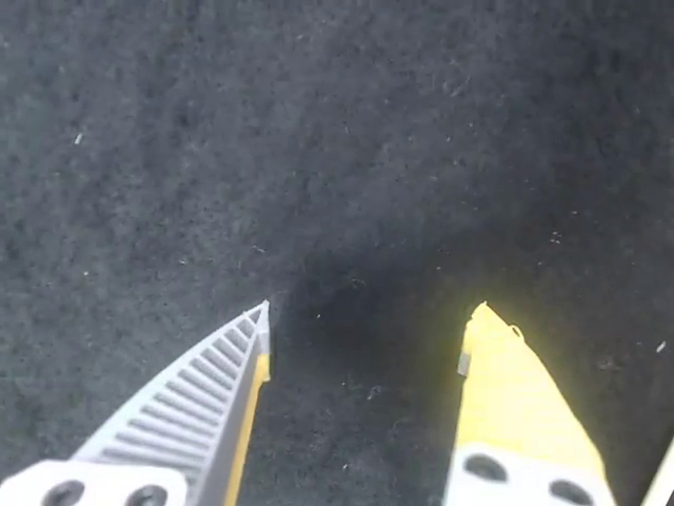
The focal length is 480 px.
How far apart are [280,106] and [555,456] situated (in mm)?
94

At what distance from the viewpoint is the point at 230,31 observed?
11.4cm

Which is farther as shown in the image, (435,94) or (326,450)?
(326,450)

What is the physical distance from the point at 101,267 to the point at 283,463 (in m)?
0.08

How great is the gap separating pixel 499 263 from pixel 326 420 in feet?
0.22

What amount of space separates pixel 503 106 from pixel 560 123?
16 mm

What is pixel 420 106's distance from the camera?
0.398 feet

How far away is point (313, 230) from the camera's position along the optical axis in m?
0.13

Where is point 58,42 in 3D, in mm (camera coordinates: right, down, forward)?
(-63, -48, 114)

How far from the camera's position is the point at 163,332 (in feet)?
0.44

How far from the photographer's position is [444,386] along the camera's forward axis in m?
0.14

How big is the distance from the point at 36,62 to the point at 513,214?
126 millimetres

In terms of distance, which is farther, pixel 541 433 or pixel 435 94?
pixel 435 94

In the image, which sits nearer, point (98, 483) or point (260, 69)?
point (98, 483)

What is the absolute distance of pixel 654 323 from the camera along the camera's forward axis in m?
0.14

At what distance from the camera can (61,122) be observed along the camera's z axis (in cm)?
11.9

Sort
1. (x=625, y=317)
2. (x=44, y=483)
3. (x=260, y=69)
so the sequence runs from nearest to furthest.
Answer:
(x=44, y=483) < (x=260, y=69) < (x=625, y=317)

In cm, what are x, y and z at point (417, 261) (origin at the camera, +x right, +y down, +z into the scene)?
(2.6, 0.4, 13.3)

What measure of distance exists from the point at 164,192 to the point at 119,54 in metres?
0.03

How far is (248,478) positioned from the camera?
0.488 ft

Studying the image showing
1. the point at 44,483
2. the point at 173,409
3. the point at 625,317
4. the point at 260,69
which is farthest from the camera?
the point at 625,317

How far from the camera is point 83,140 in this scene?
0.393 ft

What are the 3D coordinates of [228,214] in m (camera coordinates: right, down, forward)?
(-0.025, -0.008, 0.126)
